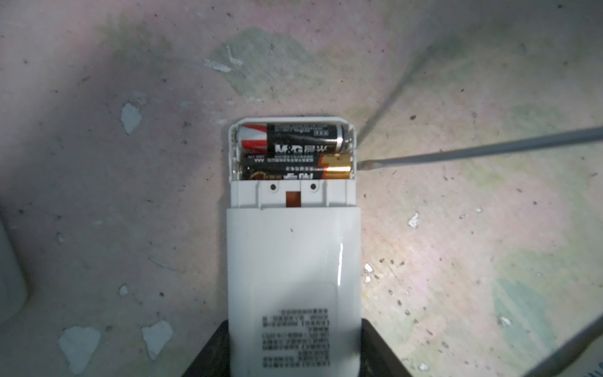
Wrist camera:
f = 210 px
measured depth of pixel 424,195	4.0 in.
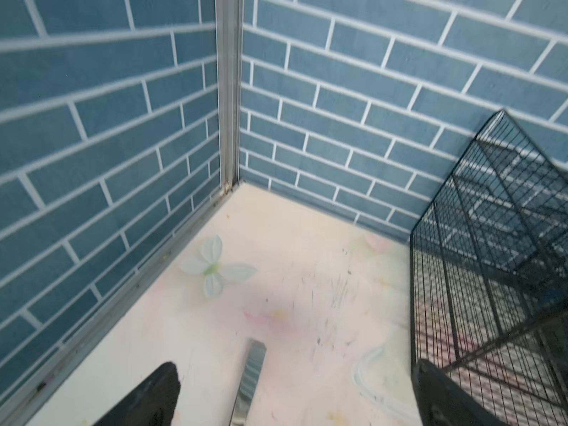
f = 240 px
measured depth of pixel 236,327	12.6 in.
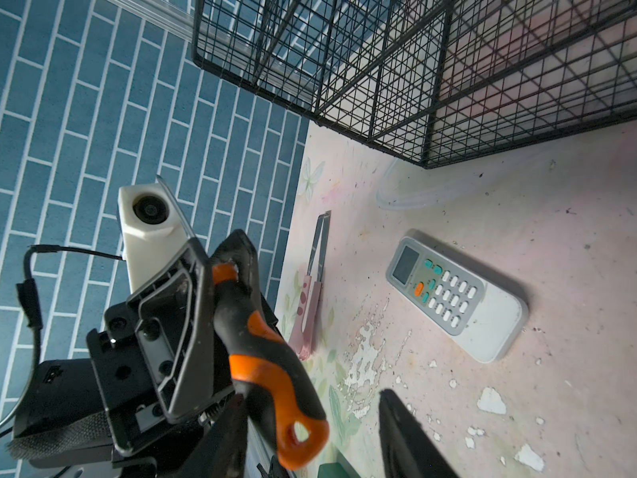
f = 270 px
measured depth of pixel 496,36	10.6 in.
